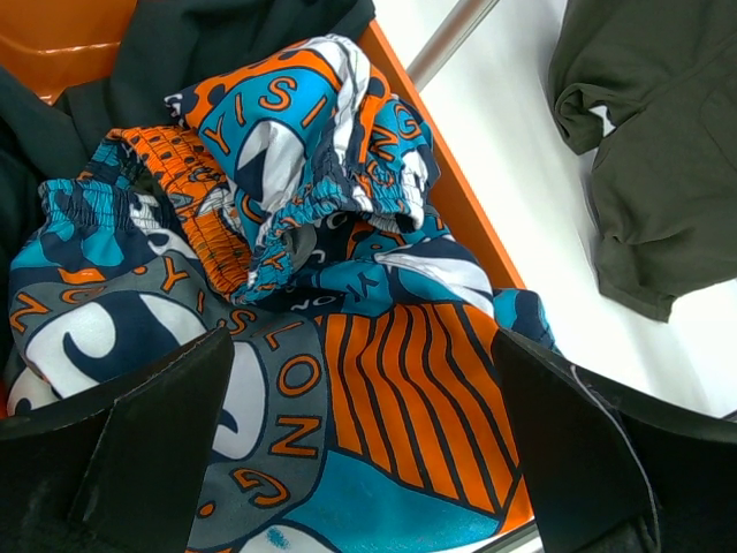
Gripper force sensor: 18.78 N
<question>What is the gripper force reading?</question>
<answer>18.78 N</answer>
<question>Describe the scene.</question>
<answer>A colorful patterned garment with elastic gathers lies bunched up between two black gripper fingers, partly over an orange container that also holds dark fabric. A dark olive garment rests on a white surface at the upper right.</answer>
<question>how far is point [136, 334] from the olive shorts at [656, 151] in real life
Use mm. Number only.</question>
<answer>554</answer>
<question>Ranking the olive shorts at [656, 151] and the patterned shorts at [346, 380] by distance from the camera, which comes out farther?</question>
<answer>olive shorts</answer>
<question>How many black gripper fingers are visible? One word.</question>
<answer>Two</answer>
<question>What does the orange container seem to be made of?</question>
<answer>Smooth plastic</answer>
